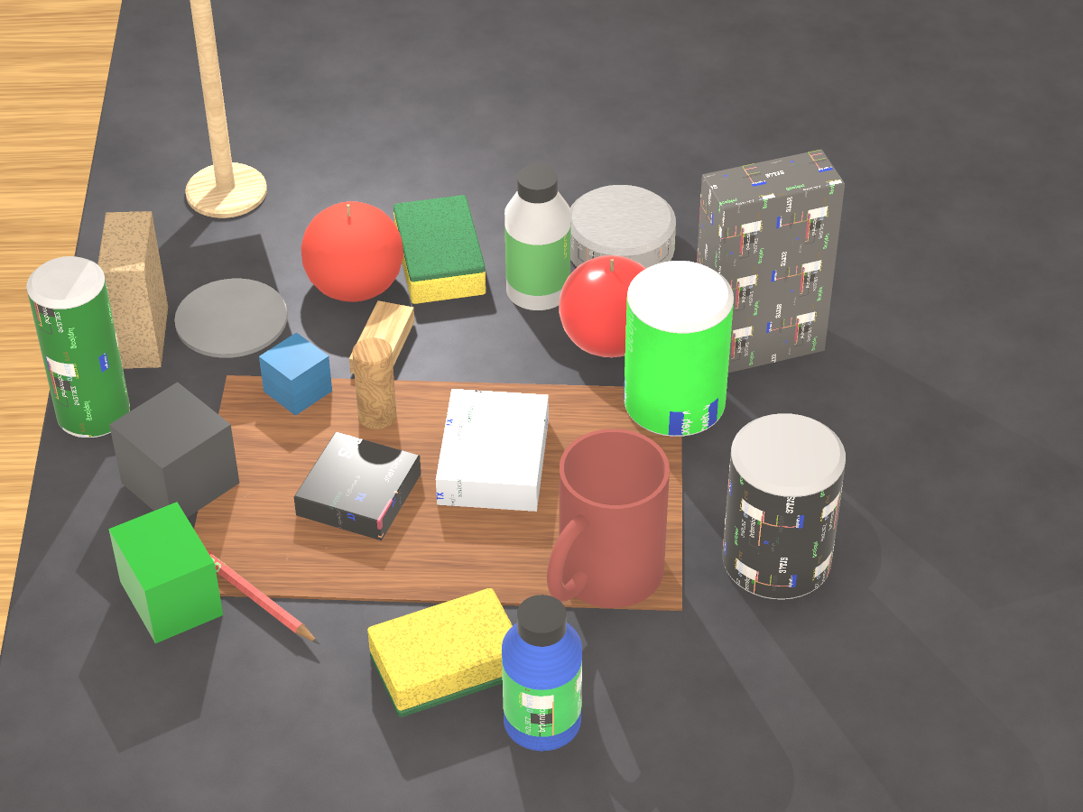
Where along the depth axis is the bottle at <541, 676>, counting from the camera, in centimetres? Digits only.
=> 131
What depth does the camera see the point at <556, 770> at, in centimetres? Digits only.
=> 135
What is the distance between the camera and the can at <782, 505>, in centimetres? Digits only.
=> 138
